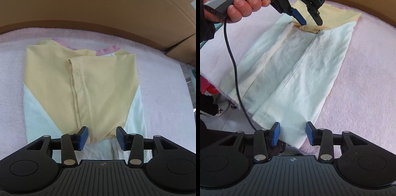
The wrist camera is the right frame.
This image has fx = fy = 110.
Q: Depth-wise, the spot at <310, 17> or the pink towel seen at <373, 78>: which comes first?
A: the pink towel seen at <373, 78>
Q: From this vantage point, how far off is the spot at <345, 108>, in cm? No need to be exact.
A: approx. 17 centimeters
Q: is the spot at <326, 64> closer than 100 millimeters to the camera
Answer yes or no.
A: no
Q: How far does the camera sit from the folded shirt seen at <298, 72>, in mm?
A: approx. 186 millimeters
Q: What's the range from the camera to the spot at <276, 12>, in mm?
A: approx. 306 millimeters
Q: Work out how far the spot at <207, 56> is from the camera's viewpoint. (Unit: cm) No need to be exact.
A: approx. 28 centimeters
